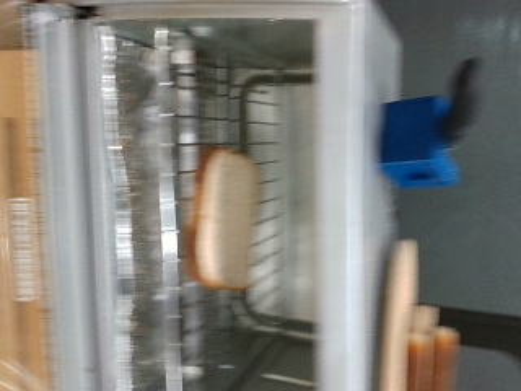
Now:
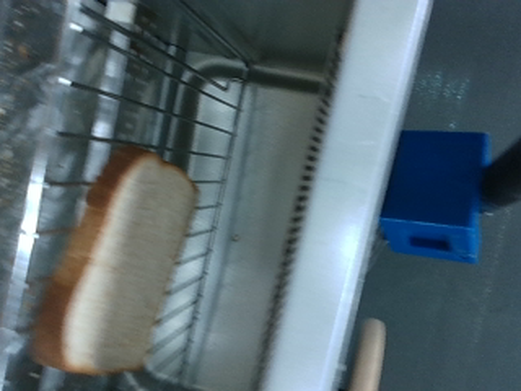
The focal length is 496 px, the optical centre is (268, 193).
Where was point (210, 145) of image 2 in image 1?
[264, 136]
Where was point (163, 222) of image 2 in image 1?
[240, 191]
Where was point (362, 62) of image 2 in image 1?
[332, 68]
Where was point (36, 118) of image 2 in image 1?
[149, 142]
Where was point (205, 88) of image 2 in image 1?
[249, 97]
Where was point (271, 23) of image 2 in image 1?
[284, 46]
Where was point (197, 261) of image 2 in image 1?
[271, 222]
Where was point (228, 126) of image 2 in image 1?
[274, 119]
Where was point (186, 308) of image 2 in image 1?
[270, 257]
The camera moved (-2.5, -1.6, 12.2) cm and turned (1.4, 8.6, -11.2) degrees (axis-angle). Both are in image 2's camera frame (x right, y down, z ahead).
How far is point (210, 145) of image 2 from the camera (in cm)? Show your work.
Same point in image 1: (264, 136)
Lens distortion: small
With the camera's turn undone = (264, 136) rotated by (-1.4, -8.6, 11.2) degrees = (200, 141)
Parallax in x = 200 - 210 = -10 px
Pixels from centre = 200 - 268 = -68 px
Depth = (focal length * move right - pixels from centre * move ahead) / parallax = (496 * (-2.5) - (-68) * 12.2) / (-10) = (-1240 - (-829.6)) / (-10) = -410.4 / (-10) = 41.0 cm
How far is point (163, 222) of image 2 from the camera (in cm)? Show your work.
Same point in image 1: (240, 191)
Lens distortion: small
With the camera's turn undone = (240, 191) rotated by (-1.4, -8.6, 11.2) degrees = (164, 190)
Parallax in y = 190 - 222 = -32 px
Pixels from centre = 190 - 193 = -3 px
Depth = (focal length * move down - pixels from centre * move ahead) / parallax = (496 * (-1.6) - (-3) * 12.2) / (-32) = (-793.6 - (-36.6)) / (-32) = -757 / (-32) = 23.7 cm
